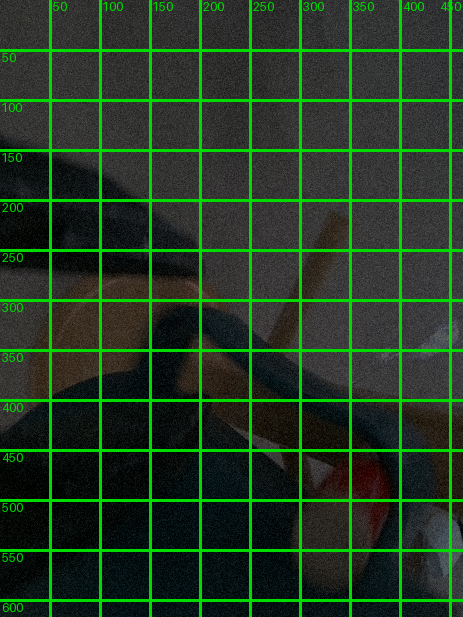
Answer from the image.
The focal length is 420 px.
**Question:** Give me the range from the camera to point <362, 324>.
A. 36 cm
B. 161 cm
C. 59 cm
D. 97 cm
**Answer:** A

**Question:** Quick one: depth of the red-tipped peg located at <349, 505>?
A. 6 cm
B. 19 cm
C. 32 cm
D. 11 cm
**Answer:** A

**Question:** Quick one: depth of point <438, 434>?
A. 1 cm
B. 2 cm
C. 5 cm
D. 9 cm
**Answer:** D

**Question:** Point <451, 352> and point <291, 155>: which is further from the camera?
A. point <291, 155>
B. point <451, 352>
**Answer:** B

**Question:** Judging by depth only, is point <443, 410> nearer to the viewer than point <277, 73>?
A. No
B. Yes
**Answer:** B

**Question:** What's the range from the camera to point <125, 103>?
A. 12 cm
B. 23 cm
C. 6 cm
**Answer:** B

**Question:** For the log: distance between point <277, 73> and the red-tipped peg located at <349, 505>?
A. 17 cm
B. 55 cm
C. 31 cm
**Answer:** C

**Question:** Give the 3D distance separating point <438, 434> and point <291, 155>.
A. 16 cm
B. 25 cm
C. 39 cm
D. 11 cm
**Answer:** B

